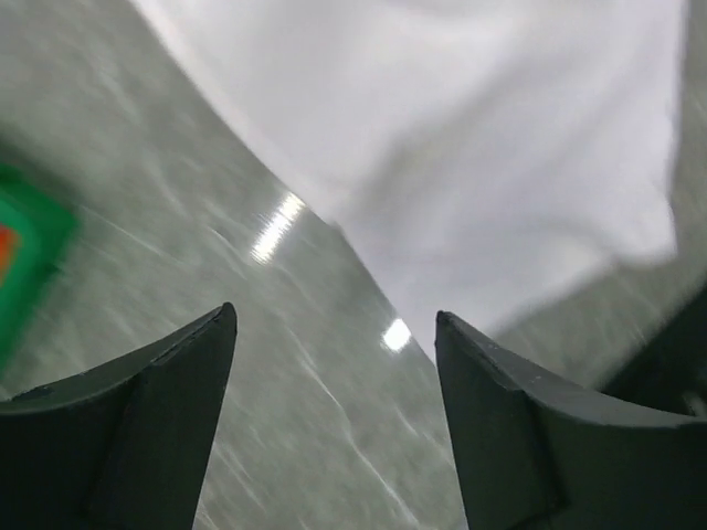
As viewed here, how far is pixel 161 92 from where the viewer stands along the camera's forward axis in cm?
27.6

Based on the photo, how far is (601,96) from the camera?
257 millimetres

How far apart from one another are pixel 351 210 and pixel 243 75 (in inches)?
4.26

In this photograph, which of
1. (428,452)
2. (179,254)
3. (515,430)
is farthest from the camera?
(428,452)

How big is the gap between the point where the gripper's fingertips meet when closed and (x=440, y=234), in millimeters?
155

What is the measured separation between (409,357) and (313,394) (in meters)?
0.077

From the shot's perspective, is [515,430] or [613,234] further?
[613,234]

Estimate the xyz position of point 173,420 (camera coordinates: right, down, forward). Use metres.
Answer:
(-0.040, 0.035, 0.097)

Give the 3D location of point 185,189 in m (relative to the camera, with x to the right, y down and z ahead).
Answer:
(-0.113, -0.053, 0.291)

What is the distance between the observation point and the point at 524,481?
71 millimetres

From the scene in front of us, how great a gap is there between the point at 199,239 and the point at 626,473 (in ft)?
0.944

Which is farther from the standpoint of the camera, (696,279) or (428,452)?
(428,452)

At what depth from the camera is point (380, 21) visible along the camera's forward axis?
256 millimetres

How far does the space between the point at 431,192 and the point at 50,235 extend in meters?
0.248

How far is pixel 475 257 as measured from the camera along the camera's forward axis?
11.30 inches

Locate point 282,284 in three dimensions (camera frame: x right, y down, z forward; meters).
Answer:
(-0.049, 0.011, 0.302)

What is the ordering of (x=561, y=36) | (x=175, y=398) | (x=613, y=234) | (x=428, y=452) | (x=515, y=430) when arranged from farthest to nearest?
(x=428, y=452)
(x=613, y=234)
(x=561, y=36)
(x=175, y=398)
(x=515, y=430)

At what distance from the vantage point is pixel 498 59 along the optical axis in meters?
0.256

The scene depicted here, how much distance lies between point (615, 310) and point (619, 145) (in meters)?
0.108

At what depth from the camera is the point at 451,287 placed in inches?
11.55

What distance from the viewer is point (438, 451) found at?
0.326 m

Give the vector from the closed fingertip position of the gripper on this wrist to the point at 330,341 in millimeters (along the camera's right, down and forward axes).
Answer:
(-9, 35, 161)

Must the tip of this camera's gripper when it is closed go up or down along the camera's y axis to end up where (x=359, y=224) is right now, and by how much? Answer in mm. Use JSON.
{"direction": "up", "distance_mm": 46}

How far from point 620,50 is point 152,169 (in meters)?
0.299

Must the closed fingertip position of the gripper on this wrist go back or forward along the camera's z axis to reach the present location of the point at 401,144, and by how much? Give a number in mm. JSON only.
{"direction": "forward", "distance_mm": 123}

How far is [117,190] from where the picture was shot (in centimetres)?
29.5

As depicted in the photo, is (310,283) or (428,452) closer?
(310,283)
